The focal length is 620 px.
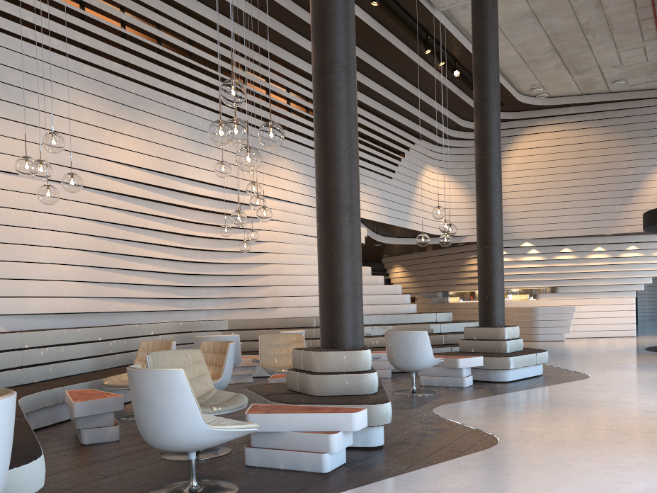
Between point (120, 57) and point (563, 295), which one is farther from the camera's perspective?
point (563, 295)

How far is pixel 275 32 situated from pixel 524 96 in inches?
312

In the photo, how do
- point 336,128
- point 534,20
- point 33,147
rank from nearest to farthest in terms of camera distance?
point 336,128, point 33,147, point 534,20

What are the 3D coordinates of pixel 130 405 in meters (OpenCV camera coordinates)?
(-2.28, 1.83, 7.05)

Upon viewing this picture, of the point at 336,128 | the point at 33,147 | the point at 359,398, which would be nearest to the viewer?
the point at 359,398

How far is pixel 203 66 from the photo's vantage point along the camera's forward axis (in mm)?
9257

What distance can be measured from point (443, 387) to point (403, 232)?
8351mm

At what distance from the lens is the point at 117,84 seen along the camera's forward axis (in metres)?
7.84

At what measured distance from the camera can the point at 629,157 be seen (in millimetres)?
15887

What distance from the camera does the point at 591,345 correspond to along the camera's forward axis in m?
14.3

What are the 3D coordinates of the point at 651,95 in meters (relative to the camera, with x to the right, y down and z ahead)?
(7.88, -3.65, 15.71)

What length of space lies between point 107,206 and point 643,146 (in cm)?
1340

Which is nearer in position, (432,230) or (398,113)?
(398,113)

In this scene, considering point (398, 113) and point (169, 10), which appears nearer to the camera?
point (169, 10)

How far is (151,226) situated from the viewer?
834 centimetres

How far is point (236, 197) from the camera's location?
9652 millimetres

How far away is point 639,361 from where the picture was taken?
33.6 feet

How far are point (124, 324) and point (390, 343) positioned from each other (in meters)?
3.52

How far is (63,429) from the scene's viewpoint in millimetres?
5667

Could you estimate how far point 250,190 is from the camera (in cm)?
665

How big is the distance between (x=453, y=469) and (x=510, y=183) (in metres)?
13.8

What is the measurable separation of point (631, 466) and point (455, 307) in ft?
49.4

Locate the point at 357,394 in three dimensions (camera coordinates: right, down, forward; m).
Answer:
(0.23, 1.16, 4.83)
